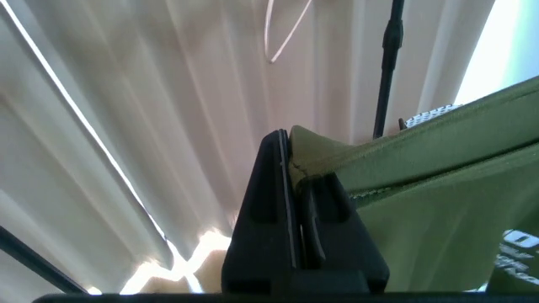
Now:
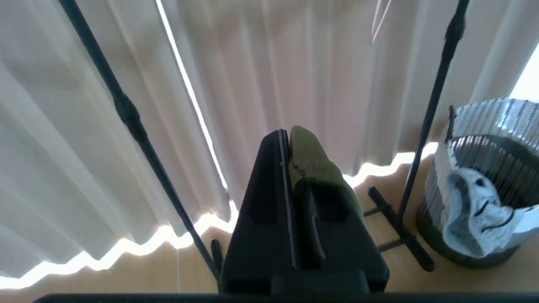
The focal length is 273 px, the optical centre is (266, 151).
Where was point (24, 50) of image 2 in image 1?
out of view
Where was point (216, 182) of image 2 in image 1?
[147, 228]
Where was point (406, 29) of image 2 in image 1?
[343, 39]
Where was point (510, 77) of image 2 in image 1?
[453, 83]
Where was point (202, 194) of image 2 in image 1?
[133, 242]
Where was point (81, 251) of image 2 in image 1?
out of view
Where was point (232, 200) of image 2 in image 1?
[171, 245]
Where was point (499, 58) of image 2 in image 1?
[441, 65]
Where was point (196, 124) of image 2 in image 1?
[106, 164]
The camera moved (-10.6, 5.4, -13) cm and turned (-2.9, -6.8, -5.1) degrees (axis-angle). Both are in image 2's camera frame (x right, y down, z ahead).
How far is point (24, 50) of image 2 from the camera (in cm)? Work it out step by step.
Match in image 1: out of view, so can't triangulate
Estimated depth ~ 63.5 cm
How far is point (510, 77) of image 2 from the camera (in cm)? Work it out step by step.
Match in image 1: (453, 83)
Lens distortion: small
Without the rotation = (453, 83) rotated by (2.9, 6.8, 5.1) degrees = (515, 81)
Shift in x = 515 - 510 = 5 px, too small to triangulate
Estimated depth ~ 111.2 cm
